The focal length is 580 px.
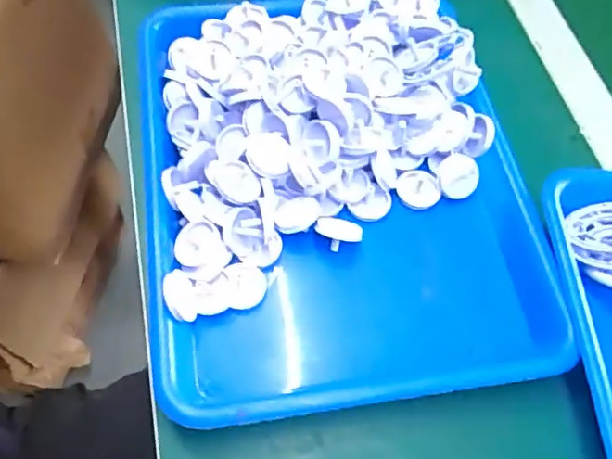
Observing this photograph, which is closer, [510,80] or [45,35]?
[510,80]

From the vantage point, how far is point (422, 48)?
1.473ft

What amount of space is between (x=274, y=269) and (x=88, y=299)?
76.4 centimetres

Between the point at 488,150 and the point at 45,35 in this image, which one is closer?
the point at 488,150

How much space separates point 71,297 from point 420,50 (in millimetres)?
755

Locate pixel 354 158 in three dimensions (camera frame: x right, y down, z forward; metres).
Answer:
(0.033, -0.048, 0.398)

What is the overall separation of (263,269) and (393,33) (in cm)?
22.1

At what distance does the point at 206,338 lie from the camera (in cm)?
34.6

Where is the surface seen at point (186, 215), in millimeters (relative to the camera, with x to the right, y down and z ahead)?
(-78, -9, 378)

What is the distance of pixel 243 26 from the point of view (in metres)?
0.444

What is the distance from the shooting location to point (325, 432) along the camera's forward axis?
0.328 meters

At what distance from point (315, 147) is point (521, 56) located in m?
0.228

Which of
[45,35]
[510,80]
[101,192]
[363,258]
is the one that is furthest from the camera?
[101,192]

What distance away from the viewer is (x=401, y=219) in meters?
0.408

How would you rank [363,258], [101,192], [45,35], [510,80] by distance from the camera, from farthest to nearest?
[101,192] > [45,35] > [510,80] > [363,258]

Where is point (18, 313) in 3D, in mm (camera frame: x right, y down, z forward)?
(-415, 123, 828)

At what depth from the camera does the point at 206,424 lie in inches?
11.86

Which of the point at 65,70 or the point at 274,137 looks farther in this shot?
the point at 65,70

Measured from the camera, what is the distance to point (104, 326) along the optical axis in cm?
106.1

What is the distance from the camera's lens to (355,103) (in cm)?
39.9

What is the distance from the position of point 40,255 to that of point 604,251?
24.64 inches

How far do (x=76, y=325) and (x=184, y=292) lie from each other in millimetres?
734

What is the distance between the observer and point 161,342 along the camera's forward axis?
325 mm
